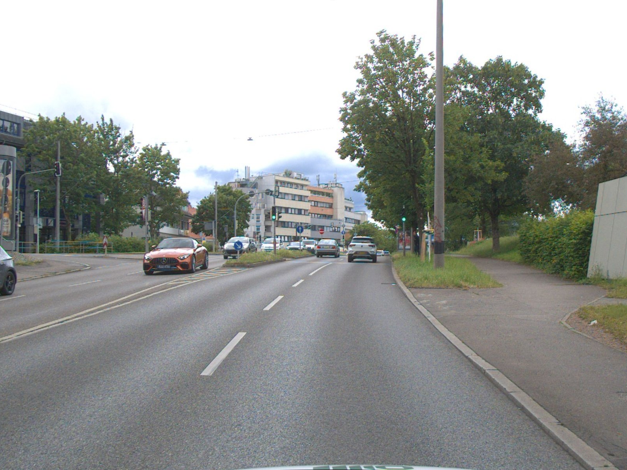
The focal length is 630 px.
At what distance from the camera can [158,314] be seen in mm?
11960

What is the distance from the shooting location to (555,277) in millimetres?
22791

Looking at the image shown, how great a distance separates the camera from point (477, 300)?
574 inches

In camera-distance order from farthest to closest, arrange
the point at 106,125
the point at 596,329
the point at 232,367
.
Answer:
1. the point at 106,125
2. the point at 596,329
3. the point at 232,367

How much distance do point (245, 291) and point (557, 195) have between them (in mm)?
18420

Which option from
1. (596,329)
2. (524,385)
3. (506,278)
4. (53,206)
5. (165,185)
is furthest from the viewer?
(165,185)

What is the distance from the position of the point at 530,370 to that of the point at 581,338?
95.8 inches

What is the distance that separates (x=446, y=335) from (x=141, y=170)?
72624mm

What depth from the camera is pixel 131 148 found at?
7207 centimetres

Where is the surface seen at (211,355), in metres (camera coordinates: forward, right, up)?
(8.04, -1.29, -1.45)

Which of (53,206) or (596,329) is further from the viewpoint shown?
(53,206)

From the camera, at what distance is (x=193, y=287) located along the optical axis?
1756 cm

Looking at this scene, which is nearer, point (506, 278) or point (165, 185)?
point (506, 278)

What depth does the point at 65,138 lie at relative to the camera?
208ft

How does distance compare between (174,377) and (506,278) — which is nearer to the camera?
(174,377)

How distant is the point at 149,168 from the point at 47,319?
68.5 m

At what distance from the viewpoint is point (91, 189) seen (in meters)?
70.7

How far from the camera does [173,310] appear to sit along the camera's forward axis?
12694 mm

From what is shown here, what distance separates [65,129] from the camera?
209 feet

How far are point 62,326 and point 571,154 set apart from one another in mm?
24290

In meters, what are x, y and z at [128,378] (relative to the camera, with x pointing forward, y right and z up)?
(6.64, -1.92, -1.43)

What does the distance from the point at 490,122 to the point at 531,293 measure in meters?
25.2

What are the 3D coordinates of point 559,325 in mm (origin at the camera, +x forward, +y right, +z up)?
(10294, 4028, -1412)
